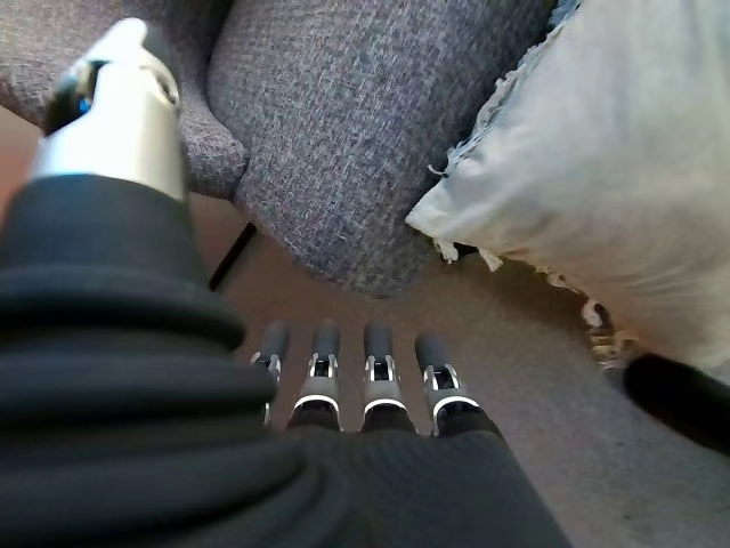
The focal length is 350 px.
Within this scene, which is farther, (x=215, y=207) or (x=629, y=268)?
(x=215, y=207)

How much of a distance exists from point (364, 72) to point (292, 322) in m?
0.691

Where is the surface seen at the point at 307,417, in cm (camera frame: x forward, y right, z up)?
(10.2, -0.9, -4.7)

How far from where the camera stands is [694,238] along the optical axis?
0.869 ft

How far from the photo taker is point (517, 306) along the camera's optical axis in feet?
1.901

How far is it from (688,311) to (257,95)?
1.625 ft

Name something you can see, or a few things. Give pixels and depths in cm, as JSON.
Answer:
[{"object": "sofa", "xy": [365, 137], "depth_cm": 30.6}, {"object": "cushion", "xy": [616, 194], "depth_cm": 25.6}]

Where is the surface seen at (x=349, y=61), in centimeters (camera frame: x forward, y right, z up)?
(33.4, 0.9, 17.7)

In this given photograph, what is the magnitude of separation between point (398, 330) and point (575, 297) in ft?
0.974

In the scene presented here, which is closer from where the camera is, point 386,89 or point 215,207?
point 386,89

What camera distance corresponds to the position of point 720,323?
33.2 cm

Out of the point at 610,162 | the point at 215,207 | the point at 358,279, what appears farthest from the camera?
the point at 215,207

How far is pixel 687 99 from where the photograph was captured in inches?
9.37

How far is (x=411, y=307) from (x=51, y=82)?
0.604m

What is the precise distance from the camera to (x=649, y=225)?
26.2 centimetres

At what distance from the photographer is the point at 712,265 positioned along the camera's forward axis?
281 mm

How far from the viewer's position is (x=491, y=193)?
0.930 ft

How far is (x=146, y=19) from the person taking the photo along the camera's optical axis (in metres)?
0.586
